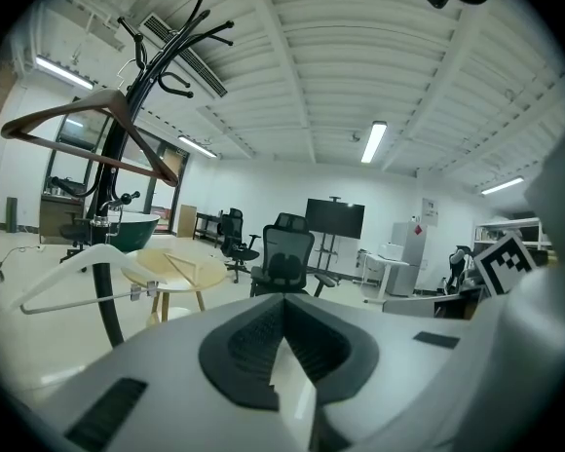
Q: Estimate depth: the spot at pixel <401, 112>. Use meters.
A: About 1.951 m
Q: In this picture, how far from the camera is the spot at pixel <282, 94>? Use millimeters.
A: About 2415 mm
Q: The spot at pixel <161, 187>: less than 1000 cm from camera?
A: Yes
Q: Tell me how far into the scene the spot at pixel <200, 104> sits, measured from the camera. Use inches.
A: About 93.5 in
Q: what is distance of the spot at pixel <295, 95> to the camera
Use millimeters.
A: About 2127 mm
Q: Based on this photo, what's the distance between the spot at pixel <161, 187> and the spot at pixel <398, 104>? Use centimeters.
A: About 787.5 cm
